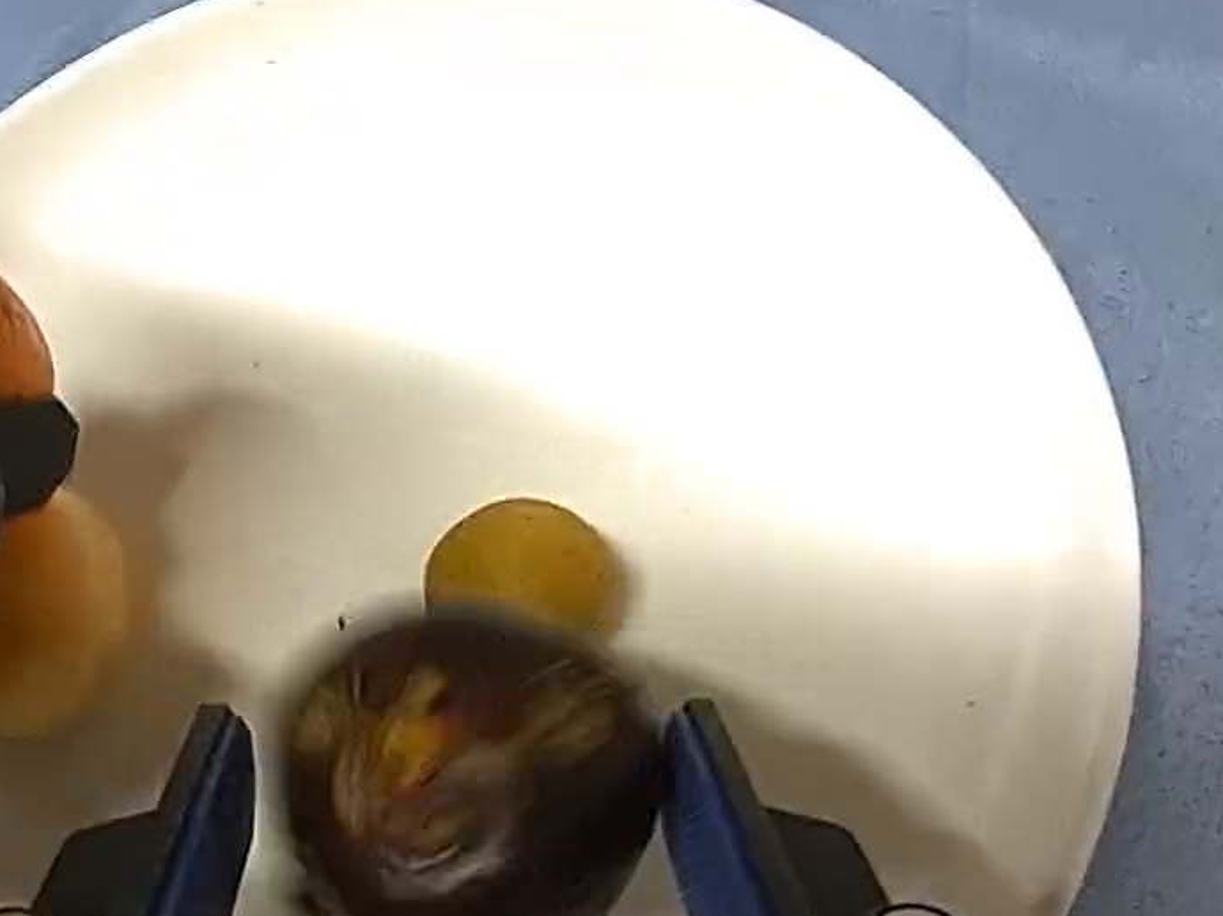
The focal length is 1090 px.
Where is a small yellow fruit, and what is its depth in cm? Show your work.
Location: (523, 562)
Endpoints: (438, 541), (627, 582)
Size in the image = sqrt((627 - 438)**2 + (582 - 541)**2) = 193 px
True size ~ 3.0 cm
Distance from the camera = focal length * true size / size in the image = 1090 * 3.0 / 193 = 16.9 cm
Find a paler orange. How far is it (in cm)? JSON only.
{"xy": [18, 629], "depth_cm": 16.4}
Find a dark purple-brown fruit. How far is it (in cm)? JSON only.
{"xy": [461, 807], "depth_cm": 10.7}
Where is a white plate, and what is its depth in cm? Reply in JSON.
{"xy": [479, 133], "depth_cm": 21.6}
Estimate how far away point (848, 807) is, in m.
0.147
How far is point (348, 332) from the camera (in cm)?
20.8
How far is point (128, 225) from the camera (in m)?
0.228
